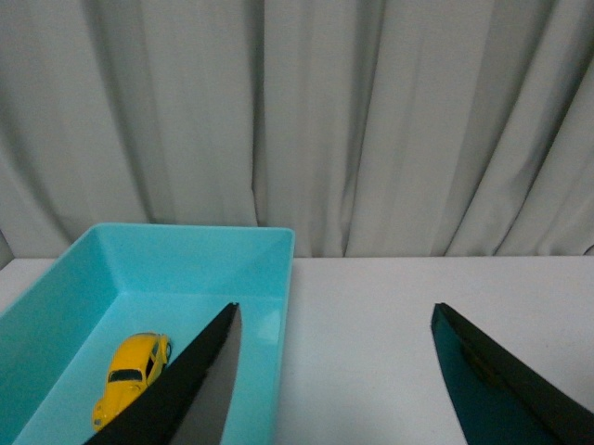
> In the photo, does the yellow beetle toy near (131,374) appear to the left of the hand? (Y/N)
Y
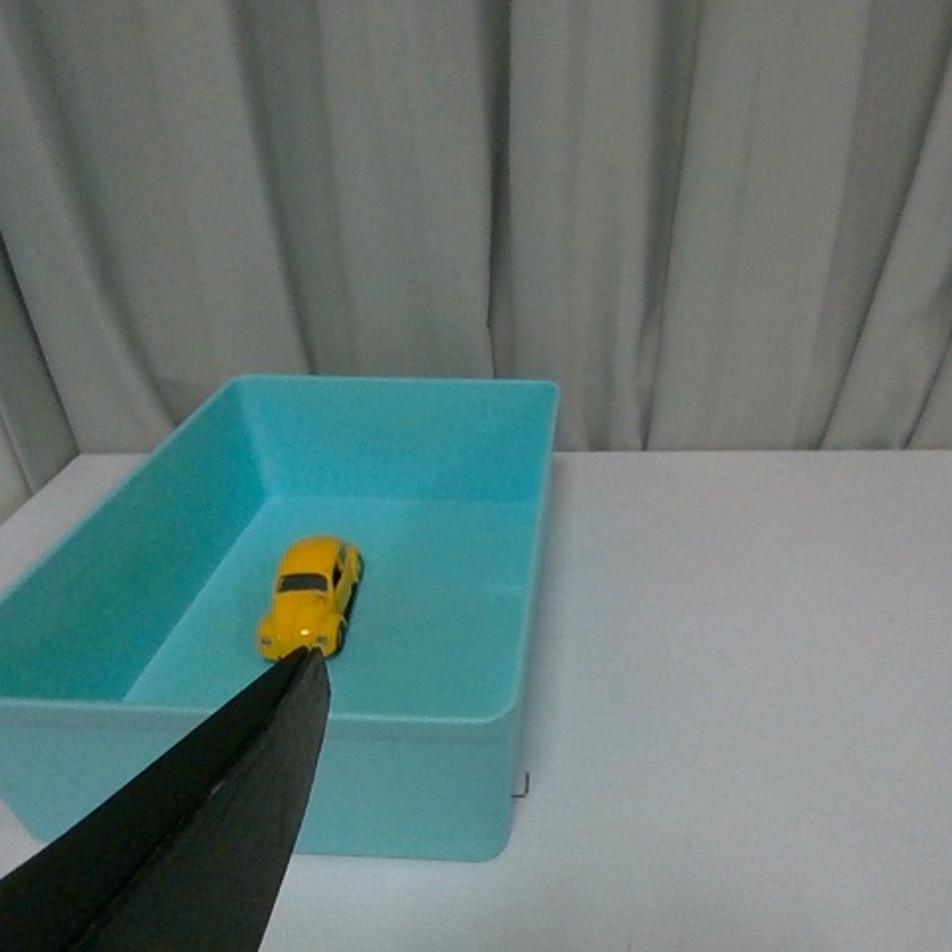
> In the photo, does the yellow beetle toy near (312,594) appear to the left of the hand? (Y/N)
Y
